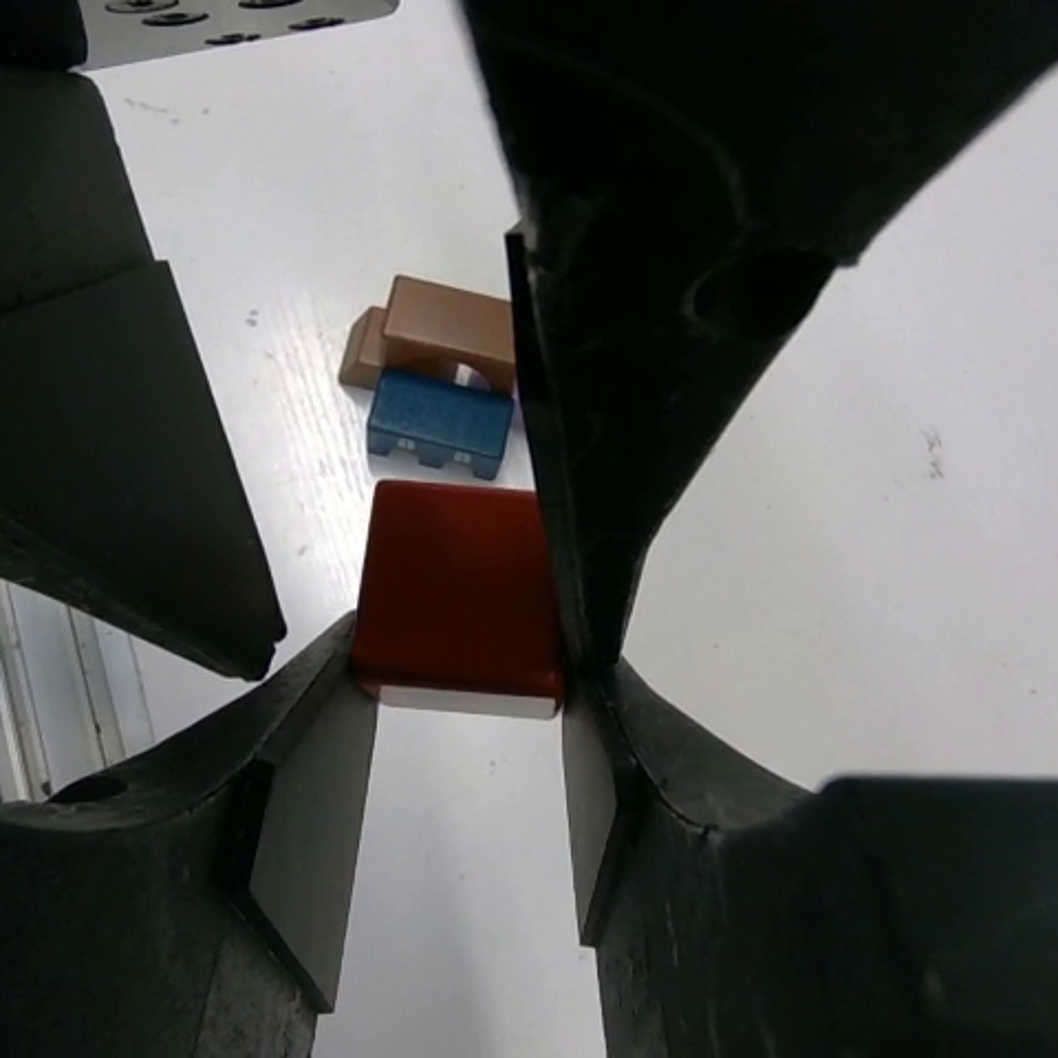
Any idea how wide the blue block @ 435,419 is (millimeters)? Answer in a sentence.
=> The blue block @ 435,419 measures 37 mm across.
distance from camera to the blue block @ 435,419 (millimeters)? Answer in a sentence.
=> The z-distance from the camera to the blue block @ 435,419 is 368 mm.
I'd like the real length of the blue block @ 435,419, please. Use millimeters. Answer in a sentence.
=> The object referred to as the blue block @ 435,419 is roughly 59 mm long.
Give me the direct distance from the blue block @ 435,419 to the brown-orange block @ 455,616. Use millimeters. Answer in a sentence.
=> The blue block @ 435,419 and the brown-orange block @ 455,616 are 255 mm apart.
